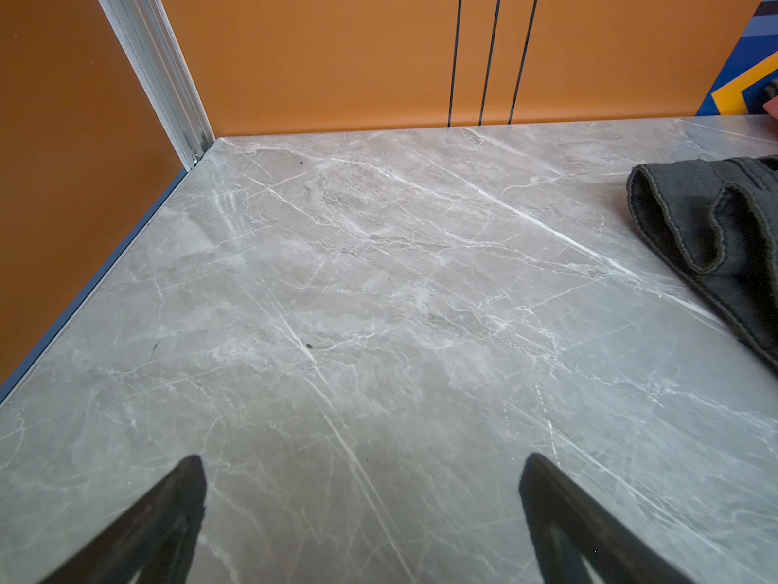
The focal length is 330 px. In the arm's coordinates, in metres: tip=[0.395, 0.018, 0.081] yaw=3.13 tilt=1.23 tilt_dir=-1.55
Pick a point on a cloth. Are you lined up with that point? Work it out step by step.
Cloth: pixel (741, 222)
Where the gripper would land if lowered straight down: (377, 525)
Error right in the image ≈ 0.216 m
Error up in the image ≈ 0.125 m
Image right, in the arm's axes = (cos(yaw), sin(yaw)) = (cos(3.13), sin(3.13)) = (-1.000, 0.012)
Image up, in the arm's axes = (-sin(yaw), cos(yaw)) = (-0.012, -1.000)
Move = error right × image right + error up × image up = 0.216 × (-1.000, 0.012) + 0.125 × (-0.012, -1.000) = (-0.217, -0.122) m
Goal = tip + move = (0.395, 0.018) + (-0.217, -0.122) = (0.178, -0.104) m
Length of the move = √((-0.217)² + (-0.122)²) = 0.249 m
Lined up (within 0.02 m)? 0.249 ≥ 0.02, so no
